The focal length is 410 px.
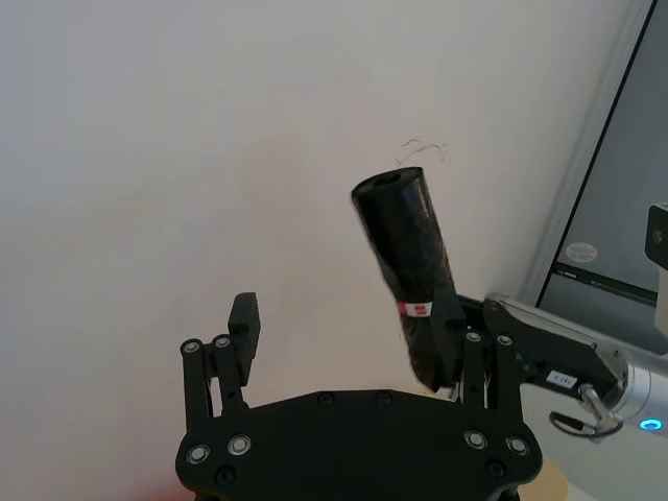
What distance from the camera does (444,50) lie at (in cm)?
44.4

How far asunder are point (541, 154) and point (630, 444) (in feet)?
1.759

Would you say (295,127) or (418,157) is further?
(418,157)

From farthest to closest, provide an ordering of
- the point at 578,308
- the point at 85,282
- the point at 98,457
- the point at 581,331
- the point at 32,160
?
the point at 578,308 → the point at 581,331 → the point at 98,457 → the point at 85,282 → the point at 32,160

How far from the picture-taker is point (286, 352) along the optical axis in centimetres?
45.1

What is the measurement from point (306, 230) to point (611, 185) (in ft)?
2.606

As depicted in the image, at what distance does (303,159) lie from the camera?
1.182ft

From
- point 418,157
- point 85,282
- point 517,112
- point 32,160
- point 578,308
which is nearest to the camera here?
point 32,160

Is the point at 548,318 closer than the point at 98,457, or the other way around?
the point at 98,457

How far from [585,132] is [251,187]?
0.864 m

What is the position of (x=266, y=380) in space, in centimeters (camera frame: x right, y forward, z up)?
(-7.1, 44.1, -13.8)

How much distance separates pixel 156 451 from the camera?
1.179 ft

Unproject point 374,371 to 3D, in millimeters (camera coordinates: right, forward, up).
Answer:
(61, 608, -176)

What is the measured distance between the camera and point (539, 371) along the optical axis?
0.922ft

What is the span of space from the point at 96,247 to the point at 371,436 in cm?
23.2

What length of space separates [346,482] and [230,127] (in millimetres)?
262

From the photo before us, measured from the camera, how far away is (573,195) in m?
0.907

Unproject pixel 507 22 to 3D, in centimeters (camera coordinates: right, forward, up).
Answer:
(22.1, 51.6, 29.1)

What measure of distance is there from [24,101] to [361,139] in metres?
0.270

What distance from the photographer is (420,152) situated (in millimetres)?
480

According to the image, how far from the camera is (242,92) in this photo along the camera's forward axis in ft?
0.971

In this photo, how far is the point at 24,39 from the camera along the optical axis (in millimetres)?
202

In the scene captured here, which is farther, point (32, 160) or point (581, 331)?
point (581, 331)
